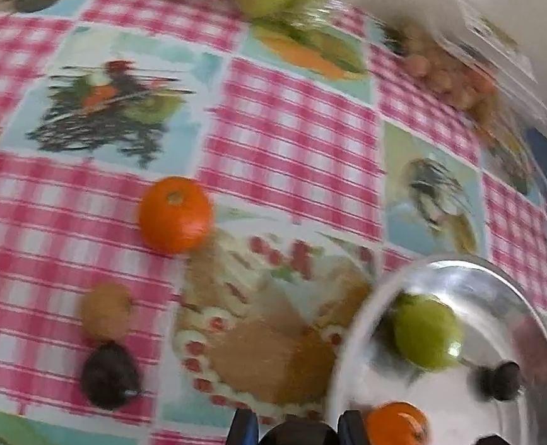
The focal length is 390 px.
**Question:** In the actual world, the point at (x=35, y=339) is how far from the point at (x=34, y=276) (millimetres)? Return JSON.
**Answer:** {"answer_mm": 30}

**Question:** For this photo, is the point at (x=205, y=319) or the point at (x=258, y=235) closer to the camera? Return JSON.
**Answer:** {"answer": "point at (x=205, y=319)"}

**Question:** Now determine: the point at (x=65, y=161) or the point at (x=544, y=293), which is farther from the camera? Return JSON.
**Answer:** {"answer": "point at (x=544, y=293)"}

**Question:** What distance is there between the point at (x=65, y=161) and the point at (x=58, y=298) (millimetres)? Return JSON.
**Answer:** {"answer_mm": 78}

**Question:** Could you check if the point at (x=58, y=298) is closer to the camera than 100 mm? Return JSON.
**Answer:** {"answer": false}

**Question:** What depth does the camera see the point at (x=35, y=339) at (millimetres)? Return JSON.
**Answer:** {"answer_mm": 148}

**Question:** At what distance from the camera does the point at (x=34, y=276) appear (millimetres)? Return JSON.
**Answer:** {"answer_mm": 161}

